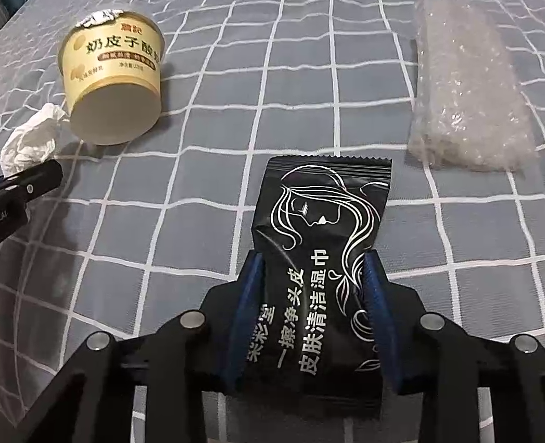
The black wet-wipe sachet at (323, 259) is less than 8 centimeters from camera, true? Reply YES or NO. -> NO.
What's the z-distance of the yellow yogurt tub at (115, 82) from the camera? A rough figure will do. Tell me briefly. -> Roughly 16 centimeters.
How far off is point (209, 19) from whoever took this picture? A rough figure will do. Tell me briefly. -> Around 27 centimeters.
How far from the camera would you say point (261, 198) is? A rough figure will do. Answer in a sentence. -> I'd estimate 14 centimeters.
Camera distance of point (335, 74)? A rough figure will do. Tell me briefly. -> Maybe 20 centimeters.
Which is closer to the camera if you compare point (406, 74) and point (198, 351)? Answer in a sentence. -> That's point (198, 351).
